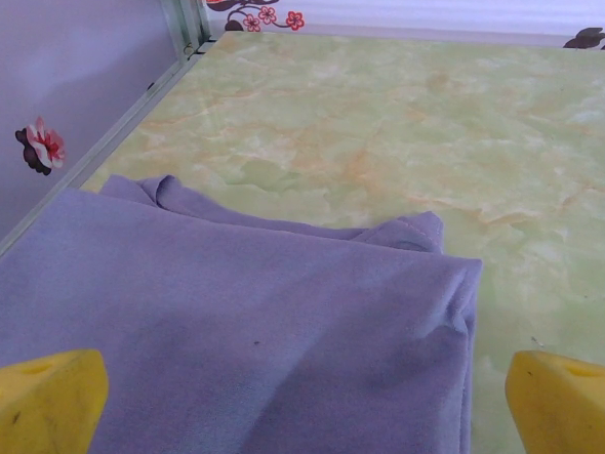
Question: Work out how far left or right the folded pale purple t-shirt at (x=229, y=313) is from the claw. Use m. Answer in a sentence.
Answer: The TCP must translate sideways to align with the folded pale purple t-shirt at (x=229, y=313), by 0.030 metres to the left.

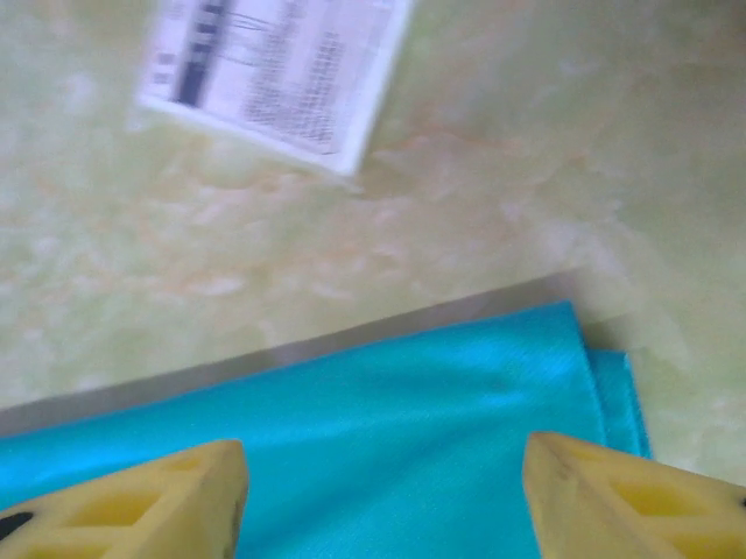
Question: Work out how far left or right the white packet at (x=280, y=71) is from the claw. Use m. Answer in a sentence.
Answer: The TCP must translate sideways to align with the white packet at (x=280, y=71), by 0.036 metres to the left.

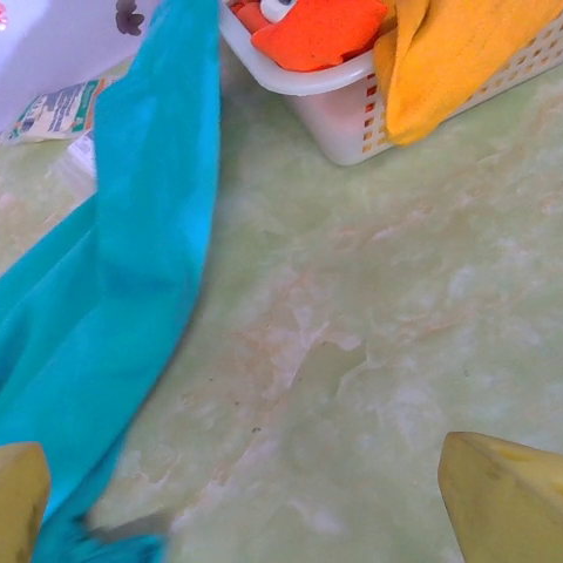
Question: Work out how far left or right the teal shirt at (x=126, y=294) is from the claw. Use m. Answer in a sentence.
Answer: The TCP must translate sideways to align with the teal shirt at (x=126, y=294), by 0.071 metres to the left.

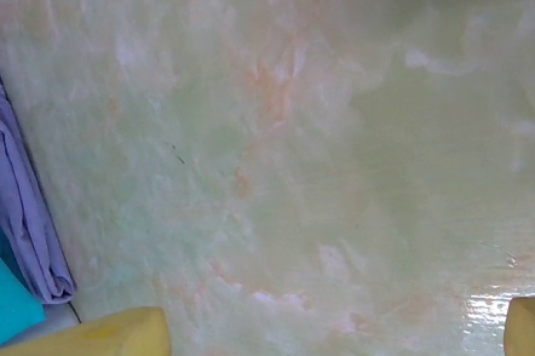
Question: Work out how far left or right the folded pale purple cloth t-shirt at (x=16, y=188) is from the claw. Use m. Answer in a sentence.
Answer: The TCP must translate sideways to align with the folded pale purple cloth t-shirt at (x=16, y=188), by 0.281 metres to the left.

